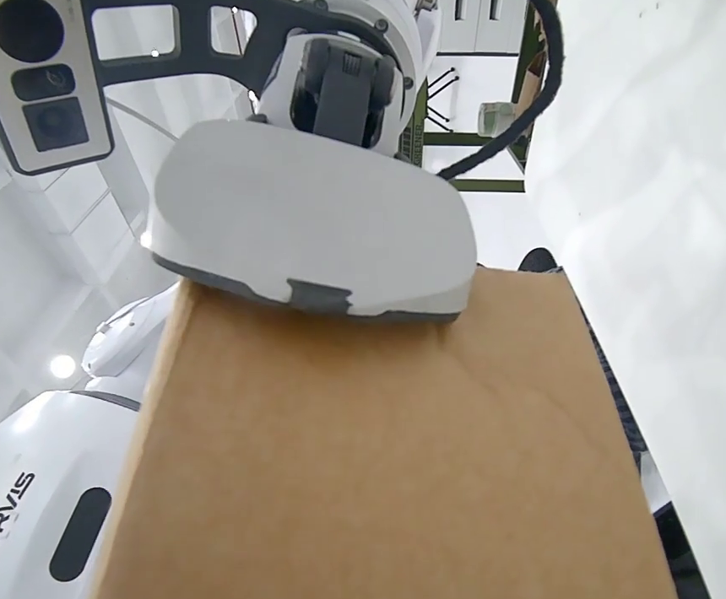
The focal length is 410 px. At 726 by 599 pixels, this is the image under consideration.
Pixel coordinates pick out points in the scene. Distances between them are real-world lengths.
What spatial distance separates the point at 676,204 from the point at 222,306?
31.3 cm

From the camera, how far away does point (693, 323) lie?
0.796 feet

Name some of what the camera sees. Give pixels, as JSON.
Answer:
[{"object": "carton", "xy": [396, 542]}]

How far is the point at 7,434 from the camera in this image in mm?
341

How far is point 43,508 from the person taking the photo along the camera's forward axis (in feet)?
0.941

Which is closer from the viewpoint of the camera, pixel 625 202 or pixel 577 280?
pixel 625 202

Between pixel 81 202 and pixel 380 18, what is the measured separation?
511.7 cm

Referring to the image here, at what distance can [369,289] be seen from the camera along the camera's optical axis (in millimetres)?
64

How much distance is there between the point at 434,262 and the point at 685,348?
0.278 metres

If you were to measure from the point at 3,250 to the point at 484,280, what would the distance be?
504.3 centimetres

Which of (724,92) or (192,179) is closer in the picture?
(192,179)

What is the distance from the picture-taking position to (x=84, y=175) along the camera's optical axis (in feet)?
14.319

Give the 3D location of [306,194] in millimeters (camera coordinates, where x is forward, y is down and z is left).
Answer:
(70, -18, 9)

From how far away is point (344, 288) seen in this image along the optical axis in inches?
2.48

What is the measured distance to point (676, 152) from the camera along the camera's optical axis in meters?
0.260

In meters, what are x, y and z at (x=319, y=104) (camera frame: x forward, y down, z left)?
(0.090, -0.042, 0.009)

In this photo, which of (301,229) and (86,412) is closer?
(301,229)

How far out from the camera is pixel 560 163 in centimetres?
45.2
